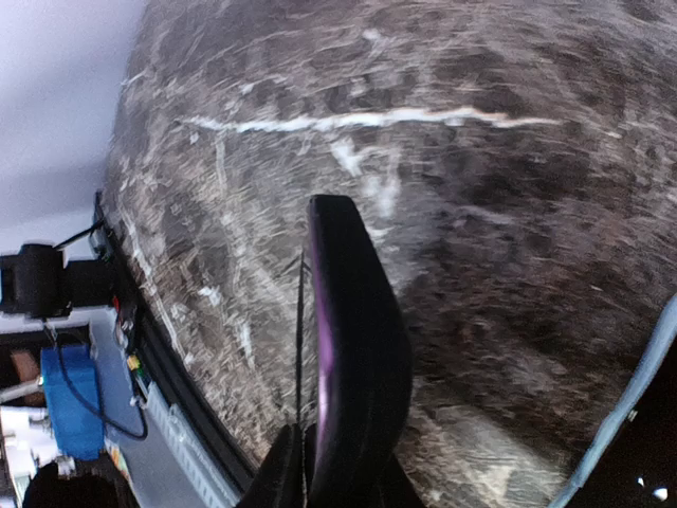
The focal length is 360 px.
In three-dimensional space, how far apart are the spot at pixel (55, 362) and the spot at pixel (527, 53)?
0.795 m.
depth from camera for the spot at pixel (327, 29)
0.155 m.
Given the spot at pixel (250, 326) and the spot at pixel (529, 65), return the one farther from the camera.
The spot at pixel (250, 326).
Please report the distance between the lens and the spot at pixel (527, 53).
0.095 m.
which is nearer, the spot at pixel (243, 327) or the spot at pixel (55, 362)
The spot at pixel (243, 327).
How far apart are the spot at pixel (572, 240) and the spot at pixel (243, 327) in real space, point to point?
0.177 m.
